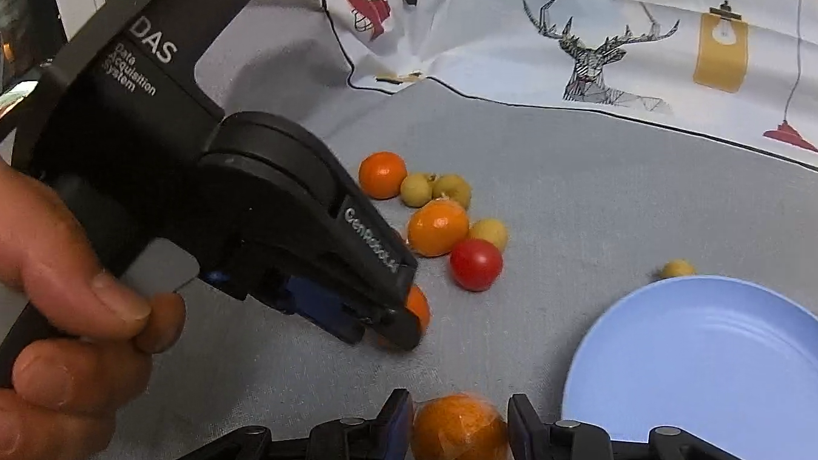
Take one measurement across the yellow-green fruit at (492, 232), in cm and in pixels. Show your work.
Real size ≈ 2.5 cm
Endpoints: (474, 223), (508, 240)
Size in pixels = √((508 - 474)² + (240 - 223)²) = 38 px
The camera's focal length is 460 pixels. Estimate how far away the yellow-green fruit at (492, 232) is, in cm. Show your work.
Depth = focal length · real size / size in pixels = 460 · 2.5 / 38 = 30.3 cm
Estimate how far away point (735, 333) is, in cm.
24.1
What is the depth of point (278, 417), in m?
0.23
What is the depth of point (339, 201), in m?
0.12
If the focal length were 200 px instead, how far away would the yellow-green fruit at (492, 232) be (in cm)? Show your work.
Depth = focal length · real size / size in pixels = 200 · 2.5 / 38 = 13.2 cm
